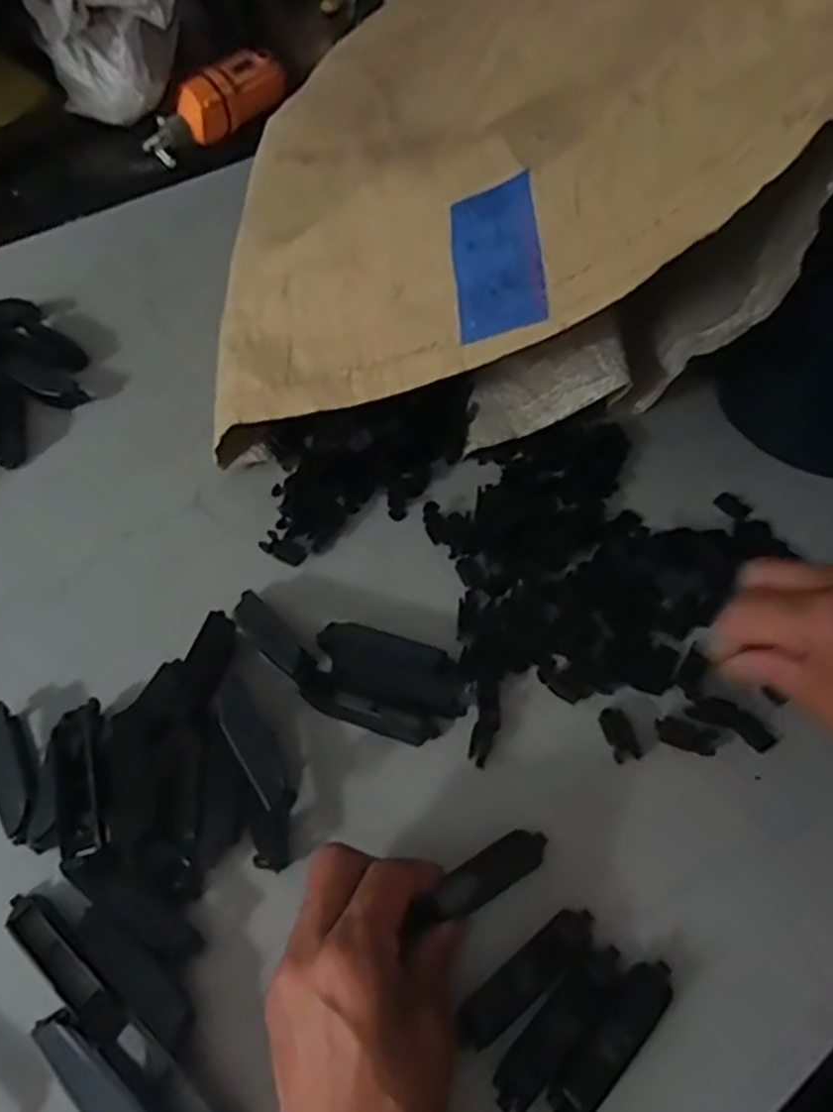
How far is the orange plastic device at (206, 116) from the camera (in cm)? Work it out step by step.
Edges: (142, 147), (281, 65)
Physical size ~ 33.7 cm
Apparent size = sqrt((281 - 142)**2 + (147 - 65)**2) = 161 px
Focal length ~ 750 px
Distance = focal length * physical size / apparent size = 750 * 33.7 / 161 = 157.0 cm
